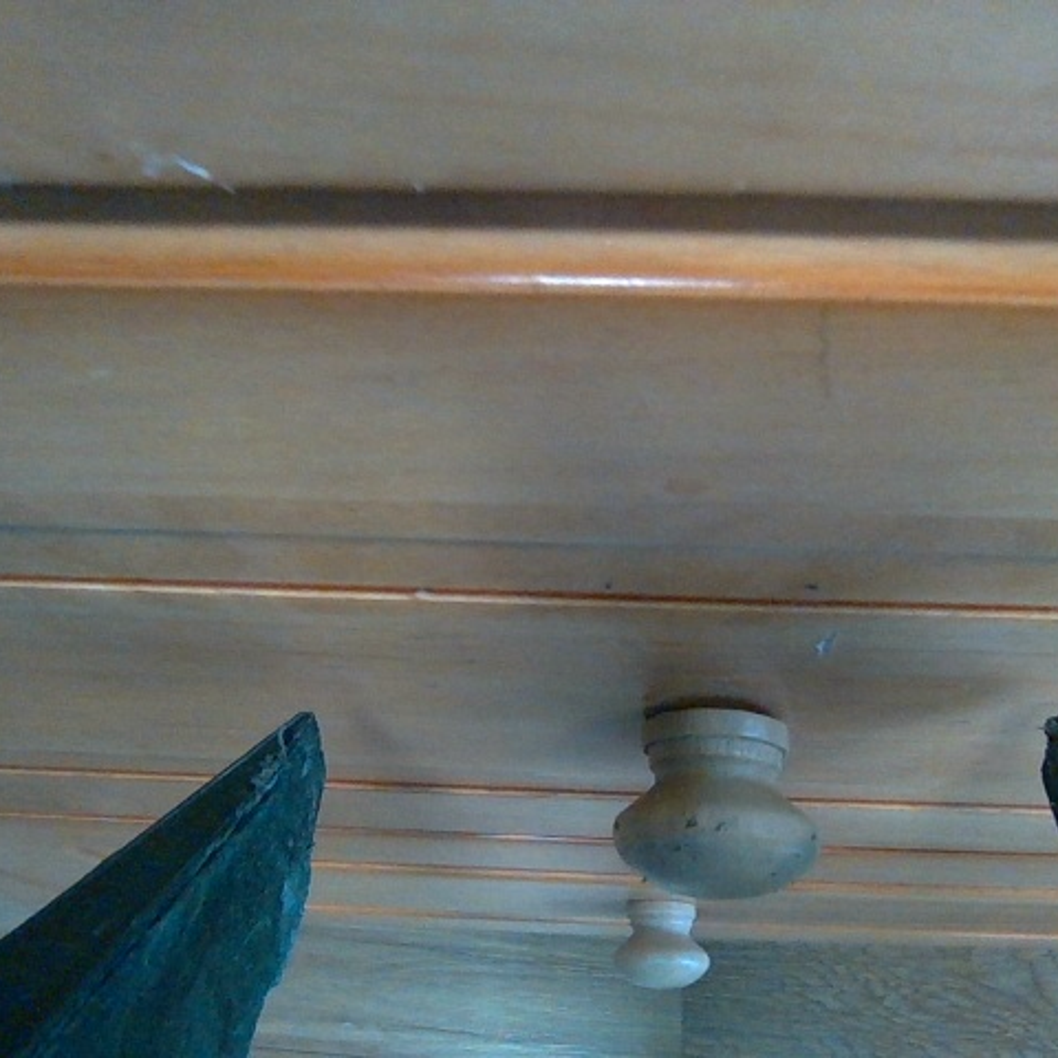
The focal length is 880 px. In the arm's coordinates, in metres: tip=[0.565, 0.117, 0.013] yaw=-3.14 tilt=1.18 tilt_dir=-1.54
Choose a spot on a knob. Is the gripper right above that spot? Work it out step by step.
Knob: pixel (713, 801)
Where the gripper would land: (663, 737)
Error right in the picture ≈ 0.005 m
Error up in the picture ≈ -0.006 m
Picture right, in the arm's axes = (cos(yaw), sin(yaw)) = (cos(-3.14), sin(-3.14)) = (-1.000, -0.002)
Picture up, in the arm's axes = (-sin(yaw), cos(yaw)) = (0.002, -1.000)
Move = error right × picture right + error up × picture up = 0.005 × (-1.000, -0.002) + (-0.006) × (0.002, -1.000) = (-0.005, 0.006) m
Goal = tip + move = (0.565, 0.117) + (-0.005, 0.006) = (0.560, 0.123) m
Length of the move = √((-0.005)² + 0.006²) = 0.008 m
Lined up (within 0.02 m)? 0.008 < 0.02, so yes
